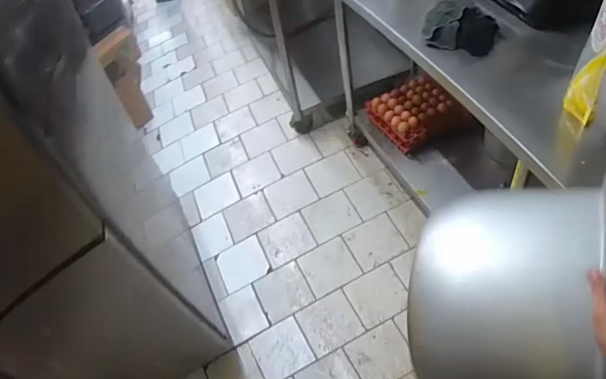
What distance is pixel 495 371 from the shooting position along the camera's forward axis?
15.99 inches

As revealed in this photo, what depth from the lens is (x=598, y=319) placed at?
1.036 feet

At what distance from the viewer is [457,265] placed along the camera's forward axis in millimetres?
452

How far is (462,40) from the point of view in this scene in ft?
3.308

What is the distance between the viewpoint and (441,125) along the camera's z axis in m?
1.669

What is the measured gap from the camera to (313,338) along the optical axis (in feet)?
5.032

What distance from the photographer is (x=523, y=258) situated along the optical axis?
16.44 inches

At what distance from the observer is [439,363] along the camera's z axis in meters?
0.449

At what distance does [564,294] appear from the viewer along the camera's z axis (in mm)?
369
